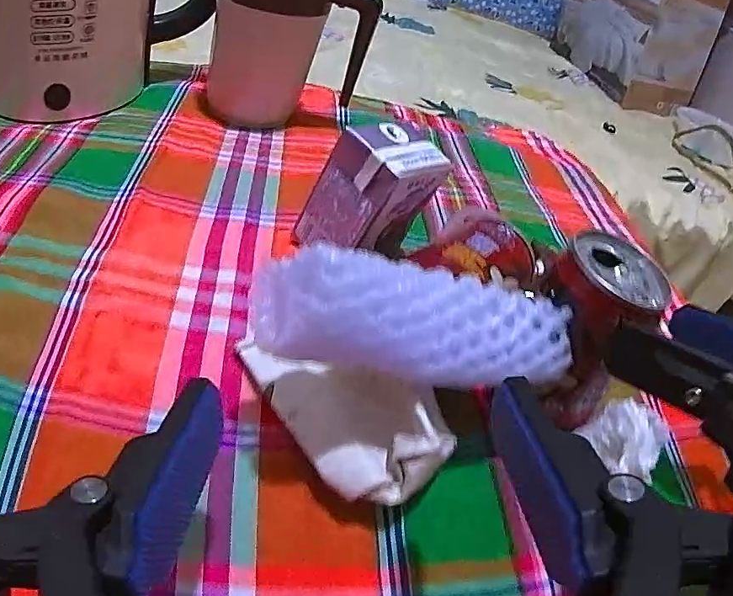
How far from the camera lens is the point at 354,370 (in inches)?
7.42

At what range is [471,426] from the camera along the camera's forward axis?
0.711 ft

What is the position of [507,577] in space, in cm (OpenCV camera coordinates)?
(5.2, 10.4, 16.7)

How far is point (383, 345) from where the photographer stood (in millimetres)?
143

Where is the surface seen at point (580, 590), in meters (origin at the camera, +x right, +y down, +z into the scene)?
(0.033, 0.047, 0.067)

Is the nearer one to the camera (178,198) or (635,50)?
(178,198)

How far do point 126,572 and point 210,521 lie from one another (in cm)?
9.9

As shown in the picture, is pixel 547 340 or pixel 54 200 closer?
pixel 547 340

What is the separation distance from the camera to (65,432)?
0.161 meters

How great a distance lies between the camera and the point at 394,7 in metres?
1.198

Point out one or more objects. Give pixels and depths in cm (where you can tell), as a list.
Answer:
- white foam net sleeve [409, 314]
- red wrapper [480, 247]: 22.8 cm
- pink lidded mug [273, 32]: 31.3 cm
- cream paper bag [367, 432]: 17.1 cm

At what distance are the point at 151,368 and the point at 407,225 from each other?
0.489 ft

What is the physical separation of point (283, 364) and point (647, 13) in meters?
1.331

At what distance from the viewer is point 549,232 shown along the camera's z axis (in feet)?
1.186

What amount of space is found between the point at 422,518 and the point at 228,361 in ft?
0.325

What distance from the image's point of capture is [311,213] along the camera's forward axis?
25.3 centimetres

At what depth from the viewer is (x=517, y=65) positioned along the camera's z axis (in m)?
1.119

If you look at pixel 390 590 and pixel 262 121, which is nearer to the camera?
pixel 390 590
